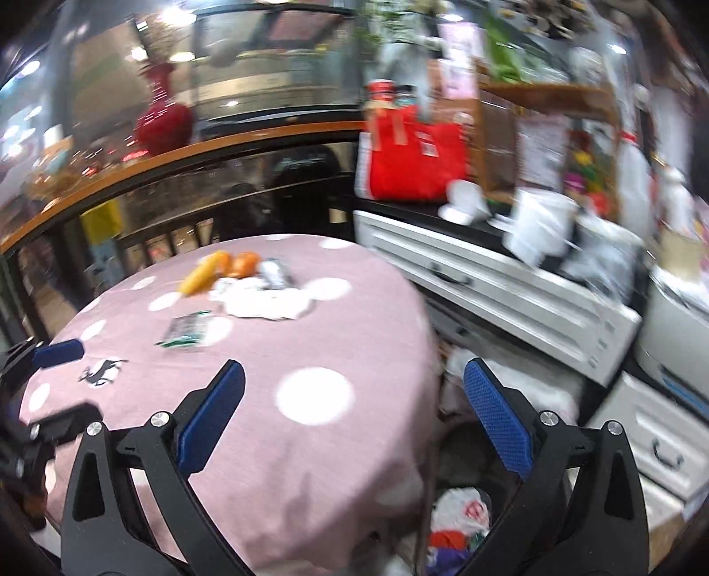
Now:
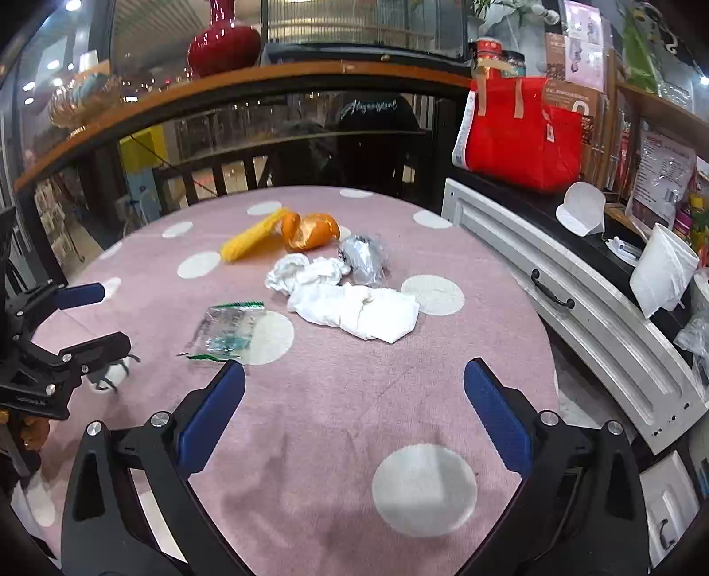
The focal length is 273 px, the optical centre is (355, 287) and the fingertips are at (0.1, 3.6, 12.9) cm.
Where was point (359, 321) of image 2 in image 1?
[271, 310]
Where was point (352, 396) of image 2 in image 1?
[267, 350]
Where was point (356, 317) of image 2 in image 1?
[269, 308]
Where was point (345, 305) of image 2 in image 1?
[261, 302]
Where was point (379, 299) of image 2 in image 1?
[282, 295]
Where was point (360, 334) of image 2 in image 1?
[273, 317]
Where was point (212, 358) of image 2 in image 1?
[178, 345]
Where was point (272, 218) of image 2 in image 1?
[212, 259]
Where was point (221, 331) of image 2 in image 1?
[184, 330]
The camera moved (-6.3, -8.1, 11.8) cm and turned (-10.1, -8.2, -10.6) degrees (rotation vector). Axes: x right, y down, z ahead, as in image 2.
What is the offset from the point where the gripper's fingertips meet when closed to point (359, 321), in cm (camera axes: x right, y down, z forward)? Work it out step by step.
Match in image 1: (271, 310)
Lens distortion: small
Without the rotation = (271, 310) rotated by (10.1, 8.2, 10.6) degrees = (313, 250)
Shift in y = 250 - 321 = -71 px
Pixels from centre = 250 - 287 = -37 px
Depth = (focal length · move down - pixels from centre · move ahead) / shift = (273 · (-8.1) - (-37) · 11.8) / (-71) = (-2211.3 - (-436.6)) / (-71) = -1774.7 / (-71) = 25.0 cm
Right of the camera = (x - centre x) · depth / focal length = (359 - 355) · 25.0 / 273 = 0.4 cm
Down from the camera = (y - centre y) · depth / focal length = (321 - 287) · 25.0 / 273 = 3.1 cm
From the fingertips = (right, down, depth) - fingertips = (0.4, 3.1, 25.0) - (0.1, 3.6, 12.9) = (0.3, -0.5, 12.1) cm
Between the fingers? no
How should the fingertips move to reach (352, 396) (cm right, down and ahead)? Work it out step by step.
Match in image 1: (267, 350)
Lens distortion: small
Without the rotation = (267, 350) rotated by (10.1, 8.2, 10.6) degrees = (305, 287)
Shift in y = 287 - 396 = -109 px
Pixels from centre = 287 - 287 = 0 px
Depth = (focal length · move down - pixels from centre · move ahead) / shift = (273 · (-8.1) - 0 · 11.8) / (-109) = (-2211.3 - 0) / (-109) = -2211.3 / (-109) = 20.3 cm
Right of the camera ≈ -0.2 cm
Down from the camera ≈ 8.6 cm
From the fingertips = (right, down, depth) - fingertips = (-0.2, 8.6, 20.3) - (0.1, 3.6, 12.9) = (-0.3, 5.0, 7.4) cm
Between the fingers? no
